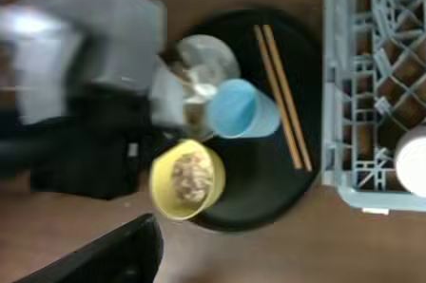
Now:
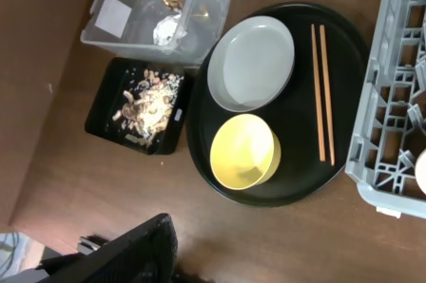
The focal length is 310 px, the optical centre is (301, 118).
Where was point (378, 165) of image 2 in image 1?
[356, 164]
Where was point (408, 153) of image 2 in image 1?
[384, 150]
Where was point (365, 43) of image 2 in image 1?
[317, 37]
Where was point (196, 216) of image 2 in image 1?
[176, 255]
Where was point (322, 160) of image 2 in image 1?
[298, 168]
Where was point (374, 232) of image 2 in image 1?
[365, 233]
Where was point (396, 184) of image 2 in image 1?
[378, 180]
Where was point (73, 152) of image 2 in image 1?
[23, 212]
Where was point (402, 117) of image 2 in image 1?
[370, 109]
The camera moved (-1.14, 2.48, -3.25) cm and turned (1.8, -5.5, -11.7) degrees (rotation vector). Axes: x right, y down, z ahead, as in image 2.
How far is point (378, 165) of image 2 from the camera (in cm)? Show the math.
Same point in image 1: (356, 164)
Lens distortion: small
Corrected for the turn = (356, 164) rotated by (-1.8, 5.5, 11.7) degrees = (376, 189)
Parallax in y = 189 - 165 = 24 px
Pixels from centre = 189 - 118 = 71 px
Depth = (focal length * move down - pixels from centre * move ahead) / parallax = (310 * 2.48 - 71 * (-3.25)) / 24 = (768.8 - (-230.75)) / 24 = 999.55 / 24 = 41.6 cm
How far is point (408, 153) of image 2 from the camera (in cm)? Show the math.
Same point in image 1: (384, 150)
Lens distortion: small
Corrected for the turn = (384, 150) rotated by (-1.8, 5.5, 11.7) degrees = (407, 181)
Parallax in y = 181 - 153 = 28 px
Pixels from centre = 181 - 118 = 63 px
Depth = (focal length * move down - pixels from centre * move ahead) / parallax = (310 * 2.48 - 63 * (-3.25)) / 28 = (768.8 - (-204.75)) / 28 = 973.55 / 28 = 34.8 cm
